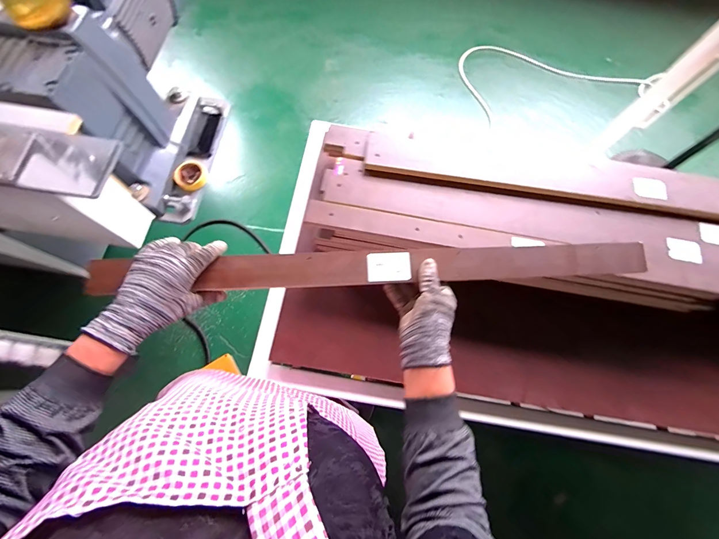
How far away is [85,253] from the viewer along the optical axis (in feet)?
3.82

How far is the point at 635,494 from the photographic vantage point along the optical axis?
1.25 metres

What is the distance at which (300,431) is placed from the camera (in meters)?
0.25

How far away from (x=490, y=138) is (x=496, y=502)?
1.88m

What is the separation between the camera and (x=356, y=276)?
47.3cm

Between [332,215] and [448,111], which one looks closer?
[332,215]

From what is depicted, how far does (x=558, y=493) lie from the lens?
1457 mm

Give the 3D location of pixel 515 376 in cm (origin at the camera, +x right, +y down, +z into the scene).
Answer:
(34.2, 23.5, 70.4)

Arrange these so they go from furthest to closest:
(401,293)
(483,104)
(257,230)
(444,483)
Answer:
(483,104)
(257,230)
(401,293)
(444,483)

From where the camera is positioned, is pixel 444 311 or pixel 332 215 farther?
pixel 332 215

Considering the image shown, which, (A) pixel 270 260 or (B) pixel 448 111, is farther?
(B) pixel 448 111

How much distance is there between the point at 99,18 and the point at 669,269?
4.614 feet

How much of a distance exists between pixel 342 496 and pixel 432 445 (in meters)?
0.17

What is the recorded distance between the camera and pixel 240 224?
161.4 cm

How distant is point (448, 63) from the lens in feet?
7.15

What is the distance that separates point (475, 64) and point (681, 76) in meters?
1.52

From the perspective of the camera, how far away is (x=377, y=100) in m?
1.96

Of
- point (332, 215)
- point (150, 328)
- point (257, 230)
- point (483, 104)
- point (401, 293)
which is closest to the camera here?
point (150, 328)

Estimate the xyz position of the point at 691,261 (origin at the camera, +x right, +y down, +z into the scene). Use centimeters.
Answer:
(67.9, -1.6, 65.7)

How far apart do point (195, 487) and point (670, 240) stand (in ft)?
3.00

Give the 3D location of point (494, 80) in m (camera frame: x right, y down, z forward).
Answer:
(0.898, -1.258, 2.140)

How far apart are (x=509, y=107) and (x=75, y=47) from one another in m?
2.18

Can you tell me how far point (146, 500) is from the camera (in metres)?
0.21
